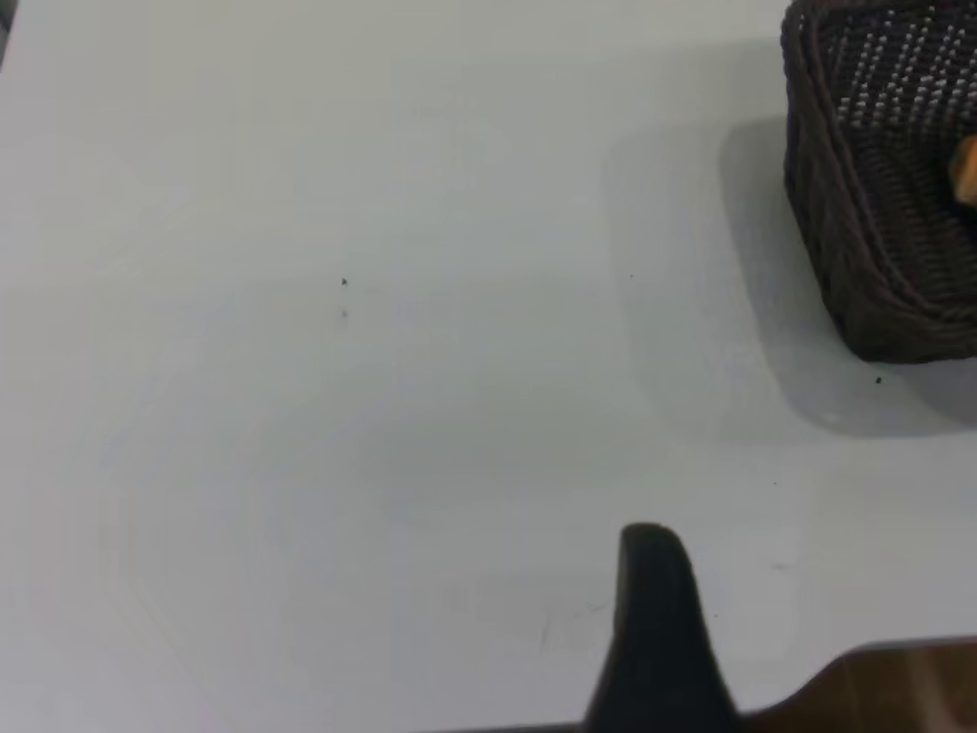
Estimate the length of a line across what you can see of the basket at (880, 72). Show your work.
Physical size ≈ 8.7 cm
Edges: (785, 180), (948, 180)
Apparent size = 948 - 785 = 163 px
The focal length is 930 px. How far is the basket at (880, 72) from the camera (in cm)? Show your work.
Depth = focal length * physical size / apparent size = 930 * 8.7 / 163 = 49.6 cm
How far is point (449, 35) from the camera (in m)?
0.585
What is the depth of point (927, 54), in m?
0.488
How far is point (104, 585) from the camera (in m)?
0.427
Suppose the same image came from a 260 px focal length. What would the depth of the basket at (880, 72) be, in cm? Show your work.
Depth = focal length * physical size / apparent size = 260 * 8.7 / 163 = 13.9 cm
